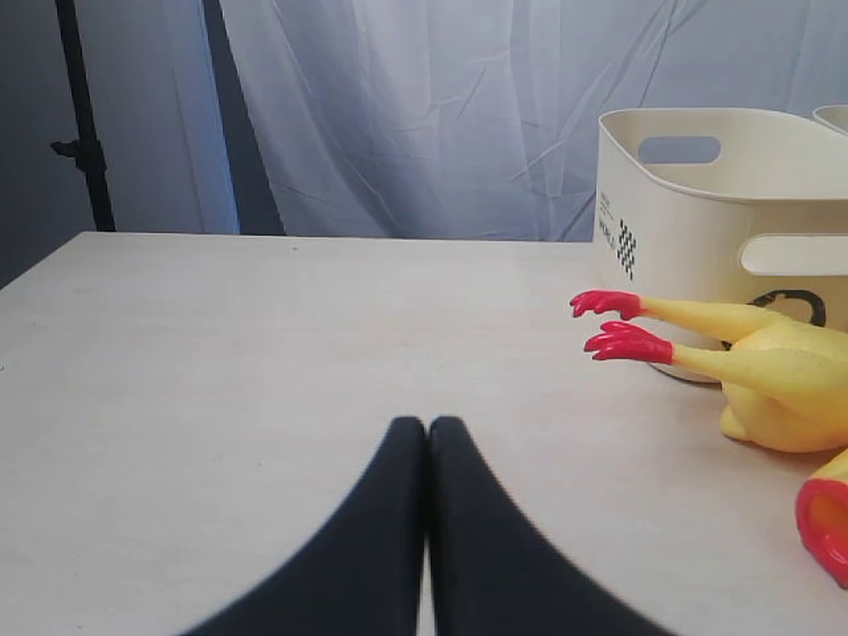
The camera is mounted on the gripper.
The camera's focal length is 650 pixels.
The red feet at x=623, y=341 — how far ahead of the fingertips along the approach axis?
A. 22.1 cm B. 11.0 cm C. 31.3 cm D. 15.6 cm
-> A
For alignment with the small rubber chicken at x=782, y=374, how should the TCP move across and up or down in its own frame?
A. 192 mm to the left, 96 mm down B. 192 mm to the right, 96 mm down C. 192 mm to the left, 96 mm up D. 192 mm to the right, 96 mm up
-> B
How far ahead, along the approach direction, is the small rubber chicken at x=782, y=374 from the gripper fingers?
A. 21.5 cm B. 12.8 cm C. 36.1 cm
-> A
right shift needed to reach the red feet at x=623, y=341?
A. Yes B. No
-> A
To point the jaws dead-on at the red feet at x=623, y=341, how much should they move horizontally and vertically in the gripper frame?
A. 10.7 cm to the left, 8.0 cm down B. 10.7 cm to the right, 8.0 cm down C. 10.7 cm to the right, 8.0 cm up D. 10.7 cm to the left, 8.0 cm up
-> B
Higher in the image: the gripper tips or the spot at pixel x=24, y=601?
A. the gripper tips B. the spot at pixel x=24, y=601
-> A
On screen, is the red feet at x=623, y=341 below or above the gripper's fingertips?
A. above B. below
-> A
